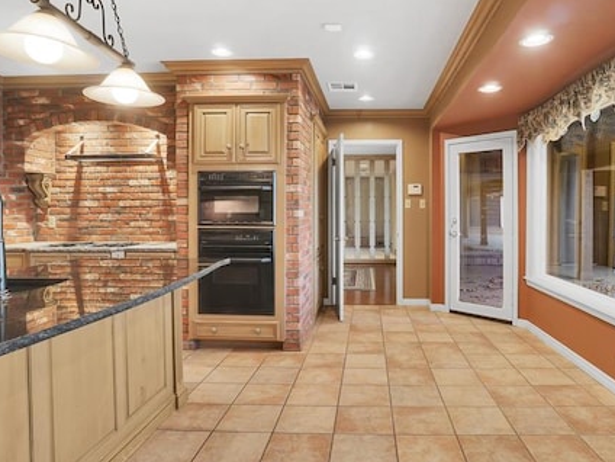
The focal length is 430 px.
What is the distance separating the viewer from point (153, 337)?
251 centimetres

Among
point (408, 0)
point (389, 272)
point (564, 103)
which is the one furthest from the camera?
point (389, 272)

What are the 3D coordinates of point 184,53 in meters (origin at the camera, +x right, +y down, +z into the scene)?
(-0.94, -1.40, 3.59)

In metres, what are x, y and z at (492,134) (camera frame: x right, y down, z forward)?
(2.01, -1.04, 4.42)

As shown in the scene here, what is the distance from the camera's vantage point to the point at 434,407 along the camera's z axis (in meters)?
2.53

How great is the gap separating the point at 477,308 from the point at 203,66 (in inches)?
145

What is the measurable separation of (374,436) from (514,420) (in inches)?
32.3

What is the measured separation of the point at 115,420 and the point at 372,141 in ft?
13.5

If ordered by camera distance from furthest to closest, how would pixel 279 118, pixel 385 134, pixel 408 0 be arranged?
pixel 385 134 → pixel 279 118 → pixel 408 0

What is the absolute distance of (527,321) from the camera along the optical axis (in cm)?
409

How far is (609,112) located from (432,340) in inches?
94.4

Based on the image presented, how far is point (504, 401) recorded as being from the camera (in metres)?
2.54

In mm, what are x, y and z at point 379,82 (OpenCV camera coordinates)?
(711, -1435, 4114)

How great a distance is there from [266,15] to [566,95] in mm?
2272

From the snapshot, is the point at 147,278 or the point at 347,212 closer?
the point at 147,278

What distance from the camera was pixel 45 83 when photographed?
445cm

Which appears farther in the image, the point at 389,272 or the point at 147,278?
the point at 389,272

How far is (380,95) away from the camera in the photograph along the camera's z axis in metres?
4.57

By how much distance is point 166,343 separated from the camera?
2675mm

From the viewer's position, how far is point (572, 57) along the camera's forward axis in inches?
99.8

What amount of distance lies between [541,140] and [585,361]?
6.71 ft

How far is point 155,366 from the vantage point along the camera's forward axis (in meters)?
2.54

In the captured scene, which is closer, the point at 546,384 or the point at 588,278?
the point at 546,384
